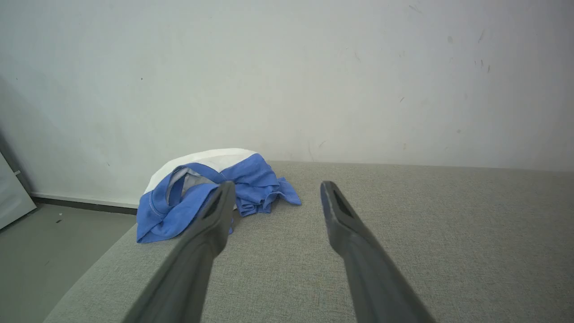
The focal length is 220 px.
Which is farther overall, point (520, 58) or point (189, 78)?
point (189, 78)

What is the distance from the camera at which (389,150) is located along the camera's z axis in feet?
2.061

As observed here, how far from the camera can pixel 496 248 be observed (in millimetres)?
261

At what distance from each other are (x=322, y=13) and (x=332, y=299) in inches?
22.29

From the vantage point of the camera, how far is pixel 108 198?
3.284ft

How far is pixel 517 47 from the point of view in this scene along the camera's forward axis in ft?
1.504

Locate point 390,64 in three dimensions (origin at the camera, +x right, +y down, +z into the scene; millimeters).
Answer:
(255, -225, 532)

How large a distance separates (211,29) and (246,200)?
0.484 m

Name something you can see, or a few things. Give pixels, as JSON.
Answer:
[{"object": "garment", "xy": [210, 188]}]

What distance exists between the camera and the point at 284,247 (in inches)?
11.56

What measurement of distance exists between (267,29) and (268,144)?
316 mm

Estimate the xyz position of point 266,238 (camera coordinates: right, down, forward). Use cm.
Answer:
(-2.6, 11.4, 31.0)

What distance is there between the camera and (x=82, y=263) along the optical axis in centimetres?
79.1

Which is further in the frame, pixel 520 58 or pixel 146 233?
pixel 520 58

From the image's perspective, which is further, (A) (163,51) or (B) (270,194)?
(A) (163,51)

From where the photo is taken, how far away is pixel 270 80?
0.612 meters

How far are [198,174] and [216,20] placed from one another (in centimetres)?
44.1

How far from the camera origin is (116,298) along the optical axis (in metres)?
0.265
